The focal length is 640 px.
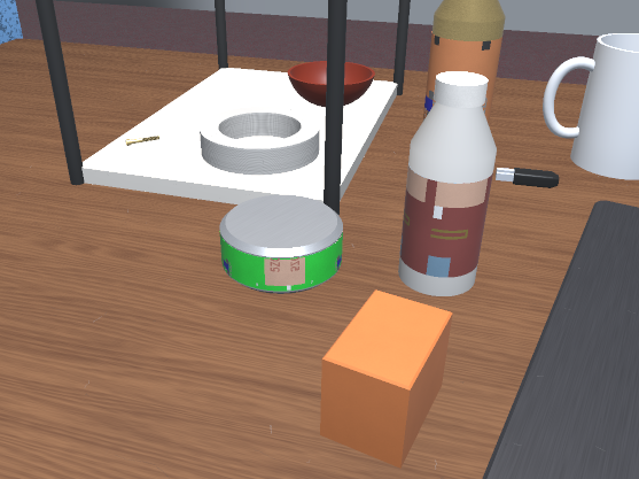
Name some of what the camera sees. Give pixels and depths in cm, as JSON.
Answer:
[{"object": "mug", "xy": [618, 107], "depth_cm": 56.3}, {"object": "block", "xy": [383, 376], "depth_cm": 28.2}, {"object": "plug", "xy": [528, 177], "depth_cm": 56.7}]

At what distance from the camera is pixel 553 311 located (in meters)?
0.39

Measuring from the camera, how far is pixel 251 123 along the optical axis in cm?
62.0

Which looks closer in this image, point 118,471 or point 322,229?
point 118,471

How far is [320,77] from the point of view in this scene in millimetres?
747

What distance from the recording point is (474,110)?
375 mm

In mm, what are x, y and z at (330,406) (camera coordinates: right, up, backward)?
(5, -79, -304)

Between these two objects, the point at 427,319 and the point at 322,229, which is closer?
the point at 427,319

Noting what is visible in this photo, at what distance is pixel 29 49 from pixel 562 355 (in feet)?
3.00

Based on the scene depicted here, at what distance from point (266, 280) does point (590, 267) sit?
0.22m

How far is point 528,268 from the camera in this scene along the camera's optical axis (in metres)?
0.46

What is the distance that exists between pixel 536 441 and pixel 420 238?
0.15 metres

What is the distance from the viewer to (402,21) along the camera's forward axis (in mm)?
750

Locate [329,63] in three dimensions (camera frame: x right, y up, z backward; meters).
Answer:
(0.007, 0.123, -0.448)

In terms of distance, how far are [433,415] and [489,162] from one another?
152 mm

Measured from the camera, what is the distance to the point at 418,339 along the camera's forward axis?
0.998 ft

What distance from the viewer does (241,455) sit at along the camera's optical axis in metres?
0.31

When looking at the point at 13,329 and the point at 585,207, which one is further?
the point at 585,207
